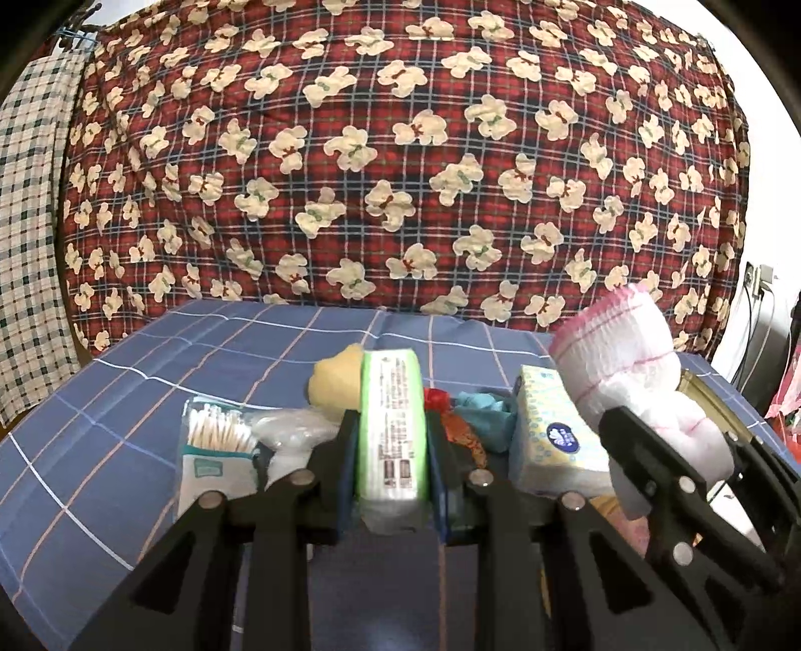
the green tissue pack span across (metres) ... 0.023
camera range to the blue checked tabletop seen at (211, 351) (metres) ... 0.336
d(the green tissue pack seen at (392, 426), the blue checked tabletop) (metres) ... 0.325
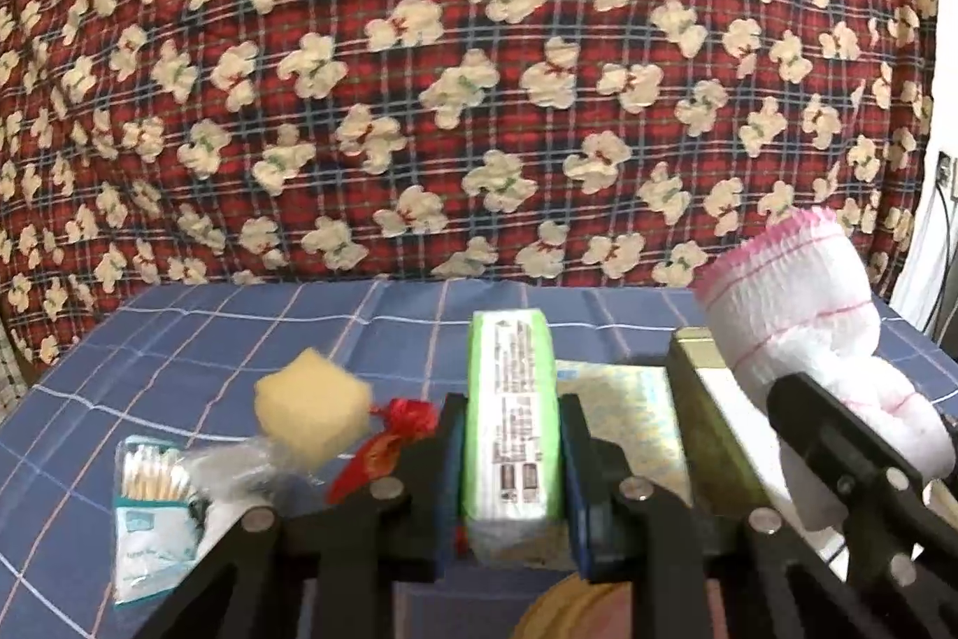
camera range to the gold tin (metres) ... 0.224
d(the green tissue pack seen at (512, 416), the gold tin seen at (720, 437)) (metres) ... 0.181
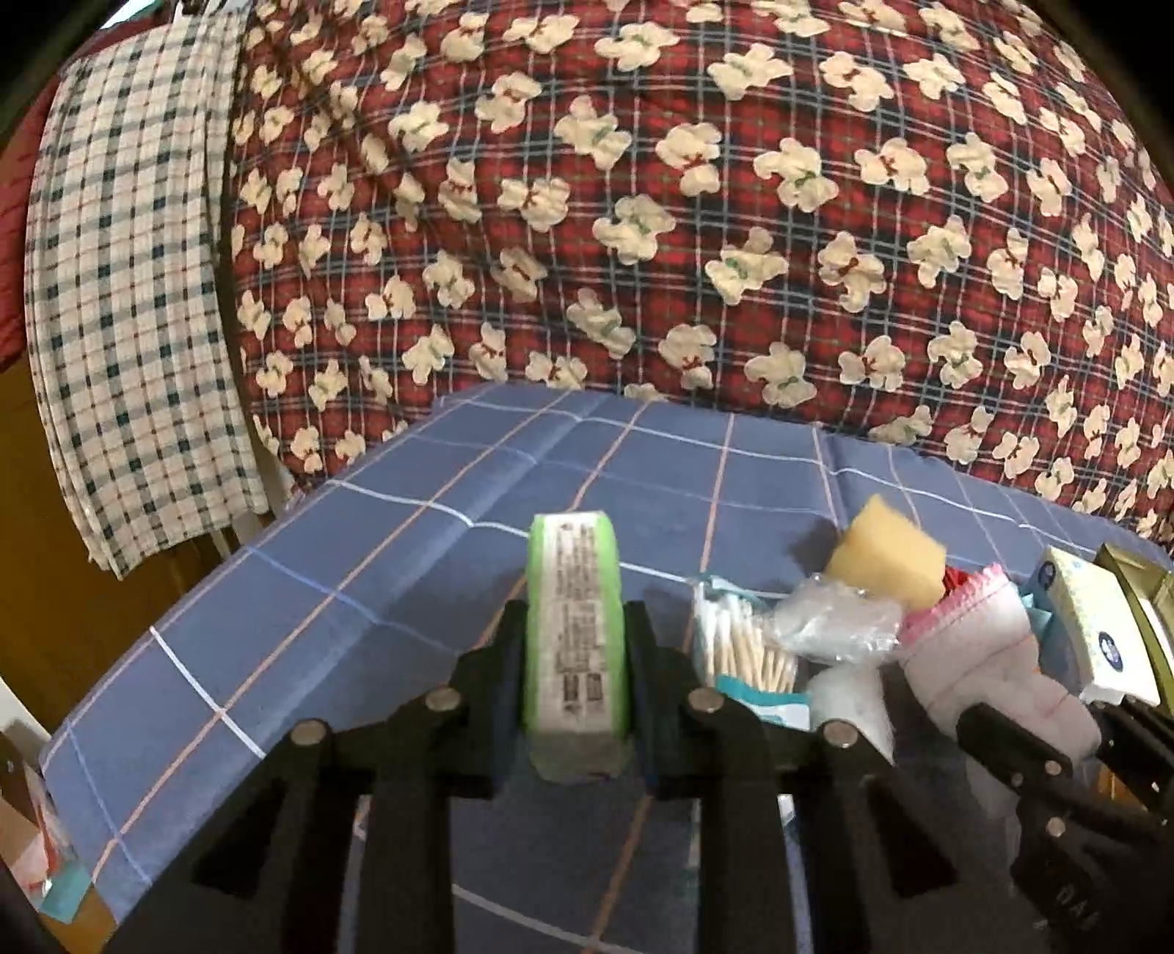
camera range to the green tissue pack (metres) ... 0.104
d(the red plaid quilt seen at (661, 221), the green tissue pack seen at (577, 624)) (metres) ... 0.387
